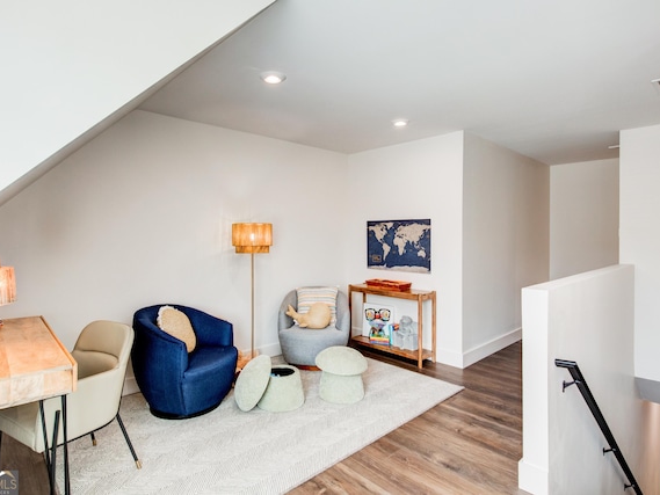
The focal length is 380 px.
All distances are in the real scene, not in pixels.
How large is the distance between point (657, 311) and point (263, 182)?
4.53 metres

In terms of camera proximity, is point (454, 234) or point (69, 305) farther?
point (454, 234)

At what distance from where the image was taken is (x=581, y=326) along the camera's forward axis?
2.87 metres

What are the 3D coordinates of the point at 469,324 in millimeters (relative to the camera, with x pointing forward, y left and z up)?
(4412, -1571, -867)

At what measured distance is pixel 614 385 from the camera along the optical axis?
366cm

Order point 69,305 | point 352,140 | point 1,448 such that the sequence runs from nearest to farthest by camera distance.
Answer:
point 1,448 → point 69,305 → point 352,140

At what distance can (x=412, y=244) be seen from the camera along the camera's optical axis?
4.72m

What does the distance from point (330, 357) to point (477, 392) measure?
144 centimetres

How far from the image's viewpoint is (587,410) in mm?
3032

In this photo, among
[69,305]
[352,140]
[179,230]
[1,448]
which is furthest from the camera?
[352,140]

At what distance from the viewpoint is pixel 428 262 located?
4.58 meters

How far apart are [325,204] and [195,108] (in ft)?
7.29

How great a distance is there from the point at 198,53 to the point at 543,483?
2881mm

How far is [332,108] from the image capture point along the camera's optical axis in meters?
3.42

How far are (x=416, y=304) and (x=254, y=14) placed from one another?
369 cm

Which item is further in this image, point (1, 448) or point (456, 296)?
point (456, 296)

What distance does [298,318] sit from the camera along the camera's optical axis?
426cm

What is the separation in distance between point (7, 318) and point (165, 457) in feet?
5.19

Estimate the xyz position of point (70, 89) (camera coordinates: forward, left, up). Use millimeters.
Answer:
(1363, 947, 575)

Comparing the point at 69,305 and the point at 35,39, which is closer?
the point at 35,39

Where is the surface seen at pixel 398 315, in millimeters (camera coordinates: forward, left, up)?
(4806, -845, -851)

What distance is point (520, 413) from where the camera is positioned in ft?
10.5

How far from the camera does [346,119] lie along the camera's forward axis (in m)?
3.78
